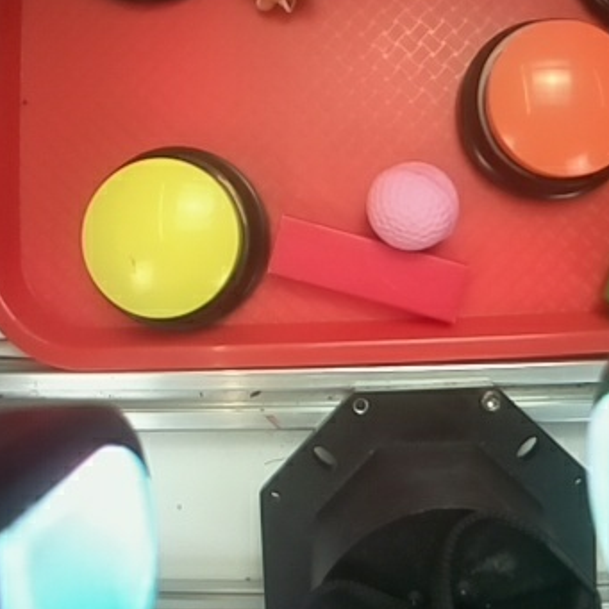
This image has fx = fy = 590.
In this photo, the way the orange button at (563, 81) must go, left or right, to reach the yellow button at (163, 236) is left.
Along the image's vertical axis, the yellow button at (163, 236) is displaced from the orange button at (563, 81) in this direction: down.
